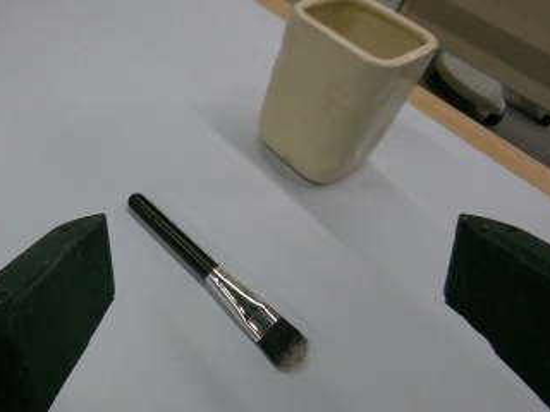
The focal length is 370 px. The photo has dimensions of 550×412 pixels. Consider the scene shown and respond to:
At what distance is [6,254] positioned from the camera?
19.0 cm

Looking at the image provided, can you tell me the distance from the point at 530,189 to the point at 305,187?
0.228m

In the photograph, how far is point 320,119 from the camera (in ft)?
0.808

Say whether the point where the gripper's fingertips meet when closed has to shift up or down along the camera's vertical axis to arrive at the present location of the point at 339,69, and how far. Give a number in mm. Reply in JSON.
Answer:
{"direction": "up", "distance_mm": 86}

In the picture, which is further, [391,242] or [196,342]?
[391,242]

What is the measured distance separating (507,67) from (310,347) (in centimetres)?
139.1

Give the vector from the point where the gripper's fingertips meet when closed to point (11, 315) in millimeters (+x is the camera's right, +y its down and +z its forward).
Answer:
(-41, 11, -58)

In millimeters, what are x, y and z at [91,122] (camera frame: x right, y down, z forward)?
(-138, -63, 271)

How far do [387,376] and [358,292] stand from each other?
0.163 feet

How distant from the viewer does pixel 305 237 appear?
253 millimetres

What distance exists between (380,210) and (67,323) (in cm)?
25.2

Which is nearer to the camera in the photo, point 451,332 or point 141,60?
point 451,332

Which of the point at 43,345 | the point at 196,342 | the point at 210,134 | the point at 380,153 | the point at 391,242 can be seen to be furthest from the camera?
the point at 380,153

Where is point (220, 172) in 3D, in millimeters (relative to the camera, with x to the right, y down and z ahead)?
(-40, -25, 272)

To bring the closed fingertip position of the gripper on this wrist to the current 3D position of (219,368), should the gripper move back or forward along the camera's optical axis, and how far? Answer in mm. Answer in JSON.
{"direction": "forward", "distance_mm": 72}

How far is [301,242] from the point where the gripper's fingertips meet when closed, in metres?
0.139

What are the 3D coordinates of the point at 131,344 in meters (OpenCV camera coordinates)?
(-0.071, 0.069, 0.180)

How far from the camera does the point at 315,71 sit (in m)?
0.233

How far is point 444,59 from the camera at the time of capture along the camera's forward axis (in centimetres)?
184.1

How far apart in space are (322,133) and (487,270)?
0.585ft

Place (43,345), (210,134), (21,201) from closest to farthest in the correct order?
(43,345)
(21,201)
(210,134)

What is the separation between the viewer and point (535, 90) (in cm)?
124.4

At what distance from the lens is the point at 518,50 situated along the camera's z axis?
1.225 m

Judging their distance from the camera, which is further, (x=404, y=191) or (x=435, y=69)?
(x=435, y=69)

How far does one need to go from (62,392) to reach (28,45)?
299 millimetres

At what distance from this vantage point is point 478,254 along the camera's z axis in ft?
0.282

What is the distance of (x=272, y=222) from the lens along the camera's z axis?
0.835ft
